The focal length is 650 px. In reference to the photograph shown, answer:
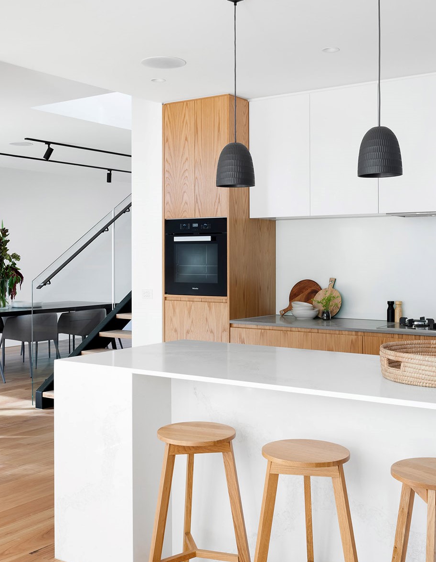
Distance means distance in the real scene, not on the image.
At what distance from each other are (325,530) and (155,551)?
66 centimetres

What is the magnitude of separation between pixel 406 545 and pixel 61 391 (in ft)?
5.15

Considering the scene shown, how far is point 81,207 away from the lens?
10215 millimetres

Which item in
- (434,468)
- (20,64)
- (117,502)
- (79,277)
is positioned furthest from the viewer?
(79,277)

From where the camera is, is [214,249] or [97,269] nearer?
[214,249]

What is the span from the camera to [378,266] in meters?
4.75

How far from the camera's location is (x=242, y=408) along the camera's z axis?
2762 mm

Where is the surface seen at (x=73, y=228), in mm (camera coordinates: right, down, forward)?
(-2283, -821, 10143)

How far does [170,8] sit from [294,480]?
2.19 m

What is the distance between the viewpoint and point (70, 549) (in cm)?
288

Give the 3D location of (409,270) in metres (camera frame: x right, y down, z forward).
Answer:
(1.36, -0.07, 4.63)

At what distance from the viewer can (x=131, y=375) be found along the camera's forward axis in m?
2.69

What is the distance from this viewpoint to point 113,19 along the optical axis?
124 inches

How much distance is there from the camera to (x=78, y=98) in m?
5.20

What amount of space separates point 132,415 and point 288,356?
73 cm

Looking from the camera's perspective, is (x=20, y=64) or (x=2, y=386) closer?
(x=20, y=64)

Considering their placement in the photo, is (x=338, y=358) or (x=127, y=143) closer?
(x=338, y=358)

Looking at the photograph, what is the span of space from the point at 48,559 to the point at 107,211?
312 inches

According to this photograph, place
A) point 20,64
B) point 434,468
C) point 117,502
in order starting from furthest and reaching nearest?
1. point 20,64
2. point 117,502
3. point 434,468

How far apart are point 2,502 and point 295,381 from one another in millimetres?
2107

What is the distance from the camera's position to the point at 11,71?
4.42 metres

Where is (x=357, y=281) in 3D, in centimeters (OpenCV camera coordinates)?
(104, 0, 485)

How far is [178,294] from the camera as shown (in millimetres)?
4885
